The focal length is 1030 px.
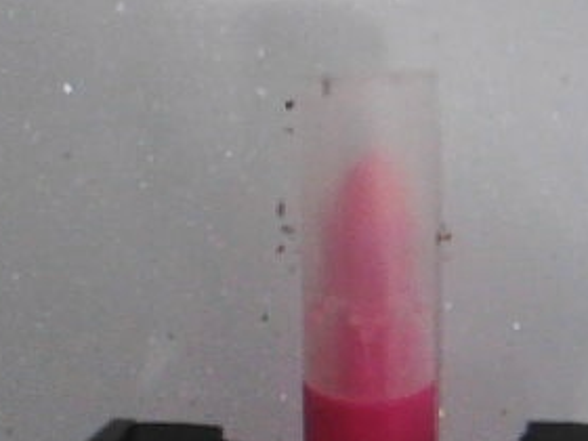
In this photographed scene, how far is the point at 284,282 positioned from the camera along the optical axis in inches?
4.87

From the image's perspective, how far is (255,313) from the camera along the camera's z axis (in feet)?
0.41

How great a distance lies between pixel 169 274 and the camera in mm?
125

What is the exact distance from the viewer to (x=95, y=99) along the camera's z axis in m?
0.12

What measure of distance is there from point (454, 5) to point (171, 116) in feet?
0.12

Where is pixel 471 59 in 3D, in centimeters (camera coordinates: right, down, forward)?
(2.0, -1.8, 11.8)

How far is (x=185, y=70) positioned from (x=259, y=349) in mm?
34

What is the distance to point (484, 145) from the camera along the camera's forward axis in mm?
120

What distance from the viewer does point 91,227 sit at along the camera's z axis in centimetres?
12.5

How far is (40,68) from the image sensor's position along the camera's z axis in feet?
0.40

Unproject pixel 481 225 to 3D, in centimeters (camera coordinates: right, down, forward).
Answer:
(2.2, 0.1, 12.1)

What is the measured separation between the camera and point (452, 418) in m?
0.12

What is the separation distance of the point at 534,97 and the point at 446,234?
1.9 cm

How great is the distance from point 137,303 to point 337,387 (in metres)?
0.03

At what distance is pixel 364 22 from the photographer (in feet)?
0.39

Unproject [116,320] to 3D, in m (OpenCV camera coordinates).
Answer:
(-0.021, 0.012, 0.126)

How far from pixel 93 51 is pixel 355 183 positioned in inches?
1.38

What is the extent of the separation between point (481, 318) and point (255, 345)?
2.8cm
